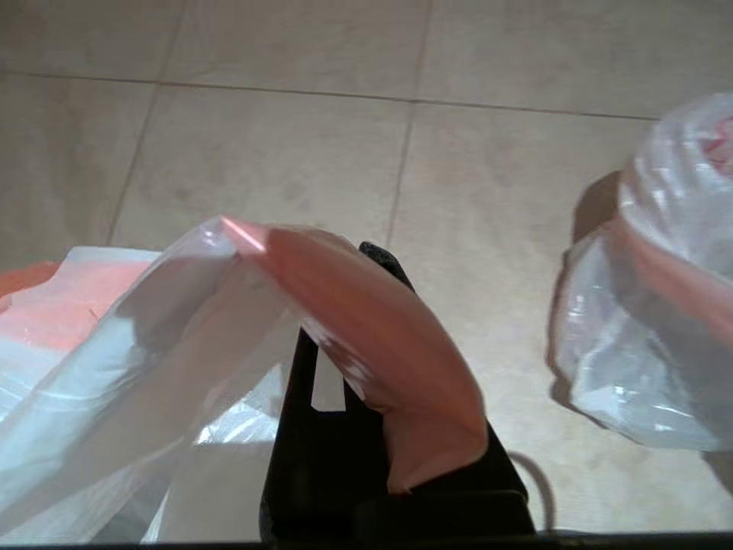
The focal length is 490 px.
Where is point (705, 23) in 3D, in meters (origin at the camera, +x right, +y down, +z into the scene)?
(0.343, -0.256, 0.536)

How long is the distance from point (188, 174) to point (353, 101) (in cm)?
20.4

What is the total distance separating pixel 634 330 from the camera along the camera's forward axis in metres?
0.40

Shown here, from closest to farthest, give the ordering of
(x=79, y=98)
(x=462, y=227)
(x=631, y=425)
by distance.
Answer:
1. (x=631, y=425)
2. (x=462, y=227)
3. (x=79, y=98)

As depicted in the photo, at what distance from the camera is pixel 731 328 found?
30.7 cm

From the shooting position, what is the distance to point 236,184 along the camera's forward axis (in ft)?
1.78

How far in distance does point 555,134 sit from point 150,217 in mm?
442

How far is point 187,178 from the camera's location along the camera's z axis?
21.79 inches

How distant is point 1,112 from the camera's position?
621mm

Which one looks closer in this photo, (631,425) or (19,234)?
(631,425)

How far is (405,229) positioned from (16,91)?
0.56 m

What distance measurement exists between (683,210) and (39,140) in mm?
691

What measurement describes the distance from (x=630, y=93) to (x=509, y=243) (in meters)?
0.20

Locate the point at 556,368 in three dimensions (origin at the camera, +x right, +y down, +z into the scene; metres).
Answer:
(0.167, 0.083, 0.457)

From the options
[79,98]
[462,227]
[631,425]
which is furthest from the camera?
[79,98]

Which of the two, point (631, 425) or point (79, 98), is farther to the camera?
point (79, 98)

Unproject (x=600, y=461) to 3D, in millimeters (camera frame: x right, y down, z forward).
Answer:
(195, 156, 433)

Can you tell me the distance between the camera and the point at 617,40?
0.54m

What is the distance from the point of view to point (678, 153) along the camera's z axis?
1.127ft

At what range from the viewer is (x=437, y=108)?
0.54m

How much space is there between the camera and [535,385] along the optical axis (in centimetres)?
45.3

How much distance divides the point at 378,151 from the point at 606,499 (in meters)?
0.38
